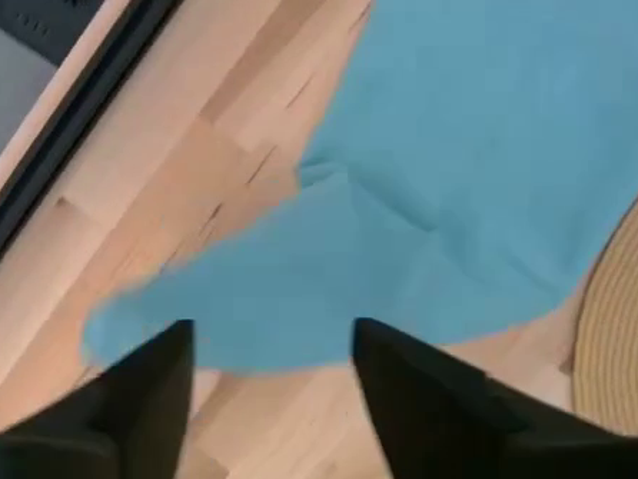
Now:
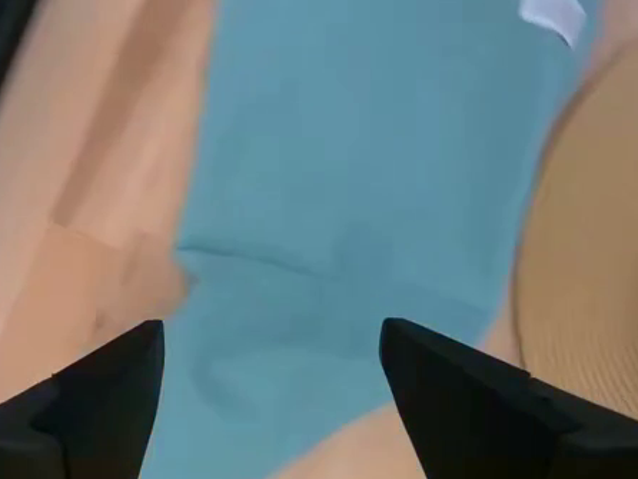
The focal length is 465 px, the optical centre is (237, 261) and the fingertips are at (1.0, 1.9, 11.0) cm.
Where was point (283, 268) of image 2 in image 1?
[385, 204]
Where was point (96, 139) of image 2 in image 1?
[256, 53]
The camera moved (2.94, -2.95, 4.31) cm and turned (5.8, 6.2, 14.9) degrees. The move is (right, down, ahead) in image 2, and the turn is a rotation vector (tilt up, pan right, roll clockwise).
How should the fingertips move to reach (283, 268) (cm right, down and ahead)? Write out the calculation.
Same point in image 1: (385, 204)
Lens distortion: small
Corrected for the turn = (385, 204) rotated by (-5.8, -6.2, -14.9) degrees = (318, 223)
Shift in y = 223 - 268 = -45 px
Pixels from centre = 223 - 261 = -38 px
Depth = (focal length * move down - pixels from centre * move ahead) / shift = (465 * (-2.95) - (-38) * 4.31) / (-45) = (-1371.75 - (-163.78)) / (-45) = -1207.97 / (-45) = 26.8 cm
Right of the camera = (x - centre x) * depth / focal length = (283 - 237) * 26.8 / 465 = 2.7 cm
Down from the camera = (y - centre y) * depth / focal length = (268 - 261) * 26.8 / 465 = 0.4 cm
From the fingertips = (right, down, depth) - fingertips = (2.7, 0.4, 26.8) - (1.0, 1.9, 11.0) = (1.7, -1.5, 15.8) cm
Would closing now pinch that exact spot? no
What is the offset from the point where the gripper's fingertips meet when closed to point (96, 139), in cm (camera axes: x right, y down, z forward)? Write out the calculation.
Same point in image 1: (256, 53)
Lens distortion: small
Corrected for the turn = (256, 53) rotated by (-5.8, -6.2, -14.9) degrees = (160, 114)
Shift in x = 160 - 96 = 64 px
Pixels from centre = 160 - 237 = -77 px
Depth = (focal length * move right - pixels from centre * move ahead) / shift = (465 * 2.94 - (-77) * 4.31) / 64 = (1367.1 - (-331.87)) / 64 = 1698.97 / 64 = 26.5 cm
Right of the camera = (x - centre x) * depth / focal length = (96 - 237) * 26.5 / 465 = -8.0 cm
Down from the camera = (y - centre y) * depth / focal length = (139 - 261) * 26.5 / 465 = -7.0 cm
From the fingertips = (right, down, depth) - fingertips = (-8.0, -7.0, 26.5) - (1.0, 1.9, 11.0) = (-9.0, -8.9, 15.5) cm
Would closing now pinch that exact spot? no
